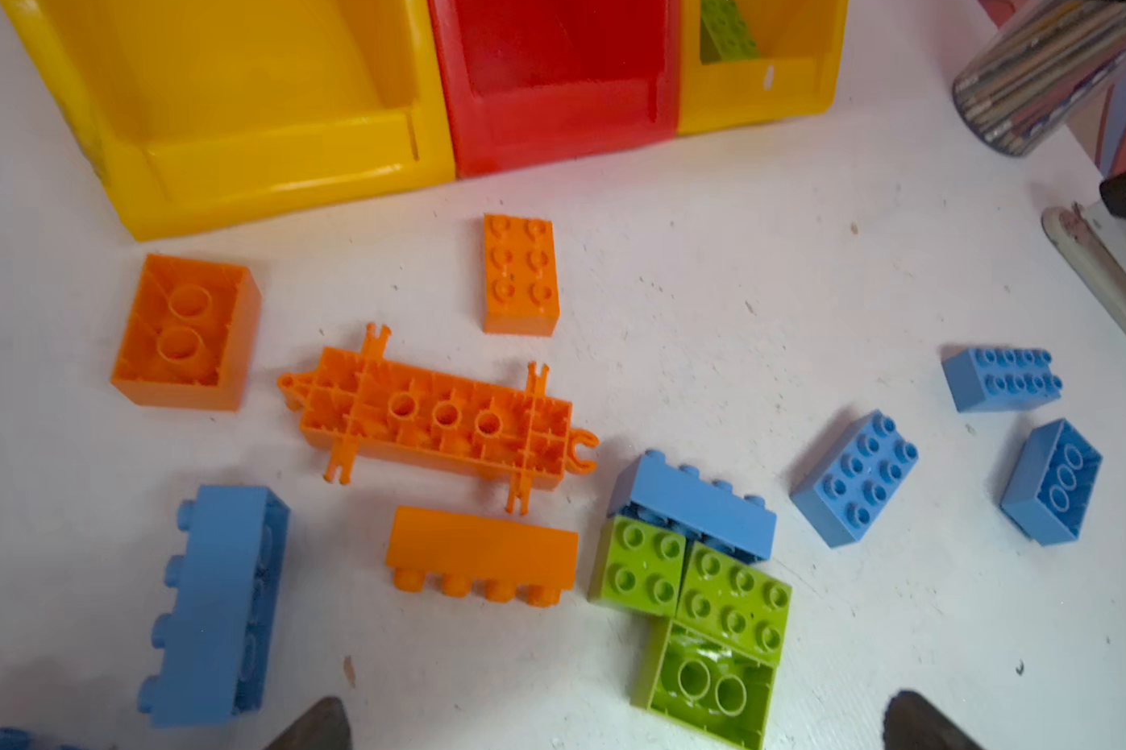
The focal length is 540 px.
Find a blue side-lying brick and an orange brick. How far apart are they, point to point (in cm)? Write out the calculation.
Blue side-lying brick: pixel (1044, 504), depth ≈ 28.7 cm
Orange brick: pixel (184, 357), depth ≈ 19.4 cm
Offset across the image ≈ 38.7 cm
Depth offset = 28.7 − 19.4 = 9.3 cm
Total distance = √(offset across the image² + depth offset²) = √(38.7² + 9.3²) = 39.8 cm
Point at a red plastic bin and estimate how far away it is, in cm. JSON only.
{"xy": [554, 24], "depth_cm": 32.5}
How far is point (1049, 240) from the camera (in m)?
0.42
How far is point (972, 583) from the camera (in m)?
0.29
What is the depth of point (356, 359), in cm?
20.4
